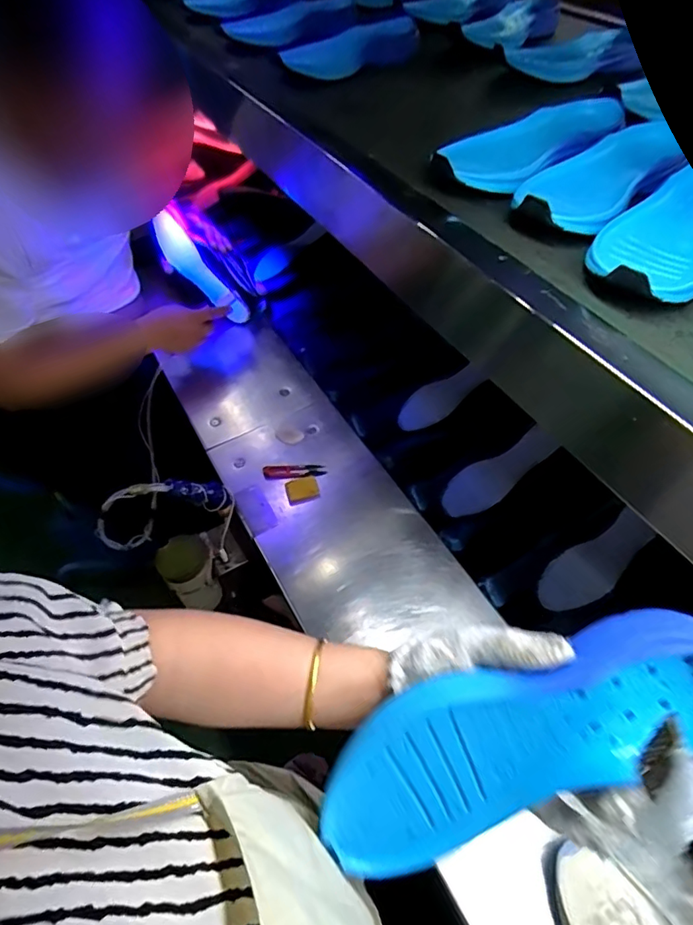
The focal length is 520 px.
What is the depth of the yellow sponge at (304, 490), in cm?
82.8
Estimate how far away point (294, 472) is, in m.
0.85
